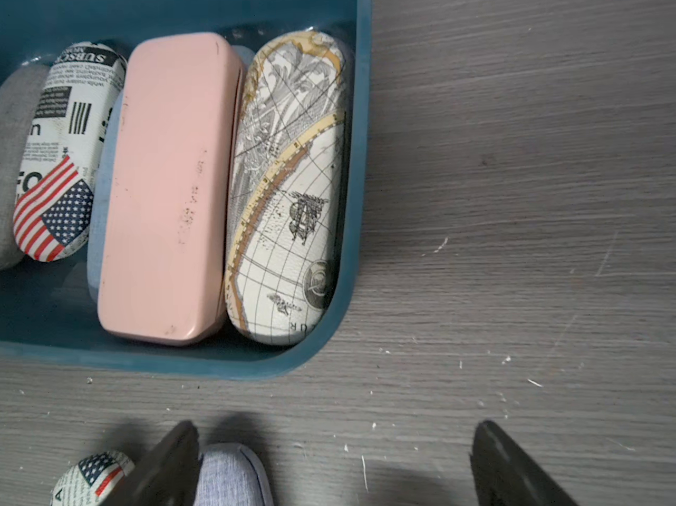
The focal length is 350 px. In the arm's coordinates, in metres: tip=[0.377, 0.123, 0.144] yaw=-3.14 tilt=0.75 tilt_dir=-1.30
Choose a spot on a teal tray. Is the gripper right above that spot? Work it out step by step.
Teal tray: pixel (360, 81)
Spot straight below the gripper: (394, 380)
Offset right in the image ≈ -0.004 m
Offset up in the image ≈ 0.142 m
Image right, in the arm's axes = (cos(yaw), sin(yaw)) = (cos(-3.14), sin(-3.14)) = (-1.000, -0.002)
Image up, in the arm's axes = (-sin(yaw), cos(yaw)) = (0.002, -1.000)
Move = offset right × image right + offset up × image up = -0.004 × (-1.000, -0.002) + 0.142 × (0.002, -1.000) = (0.004, -0.142) m
New position = tip + move = (0.377, 0.123) + (0.004, -0.142) = (0.381, -0.019) m
Distance to move = √(0.004² + (-0.142)²) = 0.142 m
Lined up (within 0.02 m)? 0.142 ≥ 0.02, so no
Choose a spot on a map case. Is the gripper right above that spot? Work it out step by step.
Map case: pixel (292, 189)
Spot straight below the gripper: (394, 380)
Offset right in the image ≈ -0.039 m
Offset up in the image ≈ 0.090 m
Image right, in the arm's axes = (cos(yaw), sin(yaw)) = (cos(-3.14), sin(-3.14)) = (-1.000, -0.002)
Image up, in the arm's axes = (-sin(yaw), cos(yaw)) = (0.002, -1.000)
Move = offset right × image right + offset up × image up = -0.039 × (-1.000, -0.002) + 0.090 × (0.002, -1.000) = (0.039, -0.090) m
New position = tip + move = (0.377, 0.123) + (0.039, -0.090) = (0.416, 0.033) m
Distance to move = √(0.039² + (-0.090)²) = 0.098 m
Lined up (within 0.02 m)? 0.098 ≥ 0.02, so no
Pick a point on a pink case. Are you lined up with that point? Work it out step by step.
Pink case: pixel (172, 189)
Spot straight below the gripper: (394, 380)
Offset right in the image ≈ -0.110 m
Offset up in the image ≈ 0.096 m
Image right, in the arm's axes = (cos(yaw), sin(yaw)) = (cos(-3.14), sin(-3.14)) = (-1.000, -0.002)
Image up, in the arm's axes = (-sin(yaw), cos(yaw)) = (0.002, -1.000)
Move = offset right × image right + offset up × image up = -0.110 × (-1.000, -0.002) + 0.096 × (0.002, -1.000) = (0.110, -0.096) m
New position = tip + move = (0.377, 0.123) + (0.110, -0.096) = (0.487, 0.027) m
Distance to move = √(0.110² + (-0.096)²) = 0.146 m
Lined up (within 0.02 m)? 0.146 ≥ 0.02, so no
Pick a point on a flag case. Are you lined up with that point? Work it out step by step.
Flag case: pixel (67, 151)
Spot straight below the gripper: (394, 380)
Offset right in the image ≈ -0.222 m
Offset up in the image ≈ 0.142 m
Image right, in the arm's axes = (cos(yaw), sin(yaw)) = (cos(-3.14), sin(-3.14)) = (-1.000, -0.002)
Image up, in the arm's axes = (-sin(yaw), cos(yaw)) = (0.002, -1.000)
Move = offset right × image right + offset up × image up = -0.222 × (-1.000, -0.002) + 0.142 × (0.002, -1.000) = (0.222, -0.142) m
New position = tip + move = (0.377, 0.123) + (0.222, -0.142) = (0.599, -0.019) m
Distance to move = √(0.222² + (-0.142)²) = 0.264 m
Lined up (within 0.02 m)? 0.264 ≥ 0.02, so no
